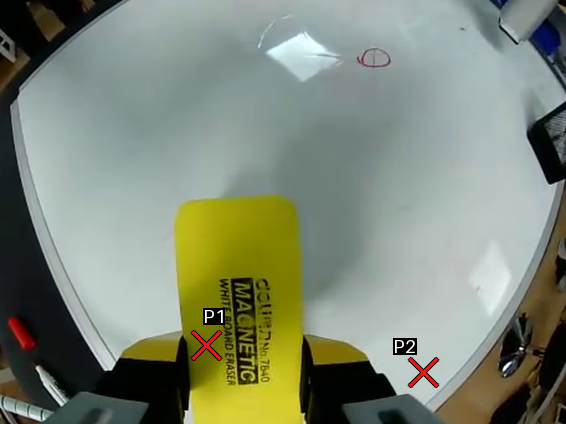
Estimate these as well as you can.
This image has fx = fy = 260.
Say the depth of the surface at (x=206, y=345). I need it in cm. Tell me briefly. 8 cm, roughly.
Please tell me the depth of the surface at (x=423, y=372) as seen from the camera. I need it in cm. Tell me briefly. 16 cm from the camera.
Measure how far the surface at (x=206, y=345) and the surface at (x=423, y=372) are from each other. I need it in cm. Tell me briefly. Just about 18 cm.
